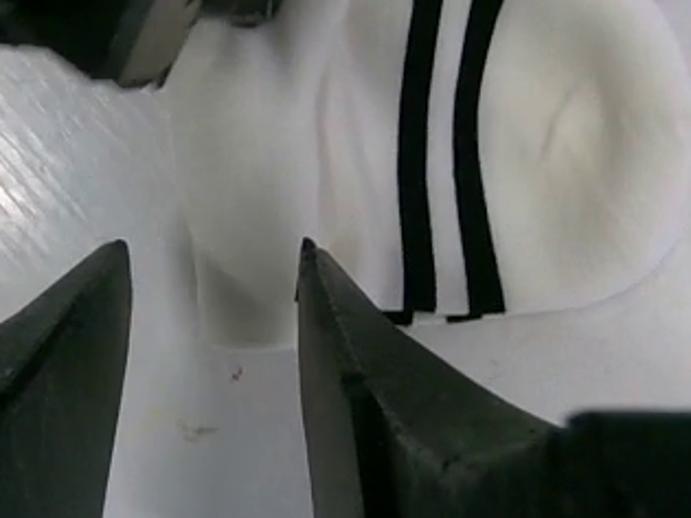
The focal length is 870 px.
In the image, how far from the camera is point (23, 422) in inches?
3.20

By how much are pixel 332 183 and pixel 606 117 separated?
0.193ft

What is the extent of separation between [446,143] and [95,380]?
93 mm

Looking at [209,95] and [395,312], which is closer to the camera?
[209,95]

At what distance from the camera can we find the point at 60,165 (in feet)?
0.564

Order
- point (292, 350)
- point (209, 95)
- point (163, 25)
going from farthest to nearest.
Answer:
point (292, 350) > point (209, 95) > point (163, 25)

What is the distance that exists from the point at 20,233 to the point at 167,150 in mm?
35

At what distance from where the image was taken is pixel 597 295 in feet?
0.620

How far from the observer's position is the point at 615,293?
0.189m

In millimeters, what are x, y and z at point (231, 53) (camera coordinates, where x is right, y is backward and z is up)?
(-22, -160, 39)

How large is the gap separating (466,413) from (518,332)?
10.8cm

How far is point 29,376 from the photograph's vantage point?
0.287 feet

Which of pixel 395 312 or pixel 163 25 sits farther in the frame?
pixel 395 312

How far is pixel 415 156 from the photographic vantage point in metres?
0.180

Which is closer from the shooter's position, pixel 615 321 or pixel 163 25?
pixel 163 25

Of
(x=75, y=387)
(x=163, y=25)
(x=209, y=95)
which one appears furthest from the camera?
(x=209, y=95)

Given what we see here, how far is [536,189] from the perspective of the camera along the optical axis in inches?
7.25

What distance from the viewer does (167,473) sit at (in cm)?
18.3

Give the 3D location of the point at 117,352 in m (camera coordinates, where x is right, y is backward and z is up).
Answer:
(-0.036, -0.136, -0.015)

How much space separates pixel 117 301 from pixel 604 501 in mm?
110

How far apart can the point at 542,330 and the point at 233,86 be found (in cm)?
8.3

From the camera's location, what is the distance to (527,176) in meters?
0.184

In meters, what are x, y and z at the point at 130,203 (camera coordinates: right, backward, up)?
(-0.044, -0.175, 0.011)
